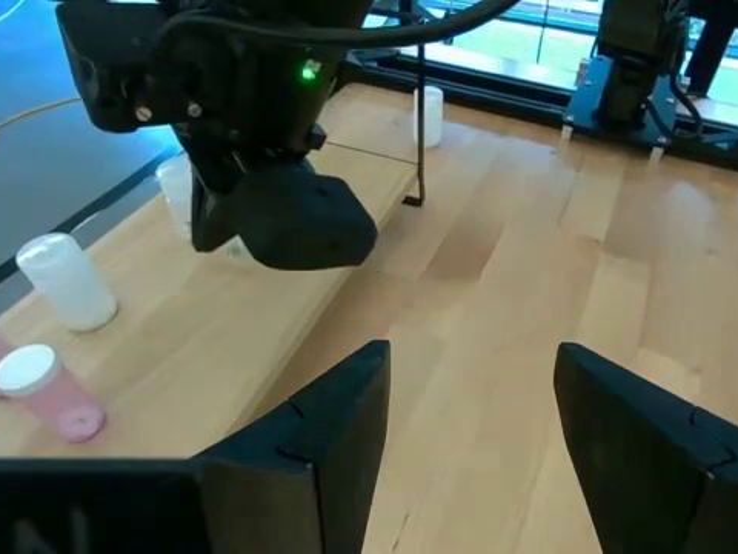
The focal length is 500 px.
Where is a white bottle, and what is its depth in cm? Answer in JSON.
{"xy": [66, 280], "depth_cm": 30.7}
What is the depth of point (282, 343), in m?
0.333
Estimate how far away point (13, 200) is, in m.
1.841
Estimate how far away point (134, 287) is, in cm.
36.1
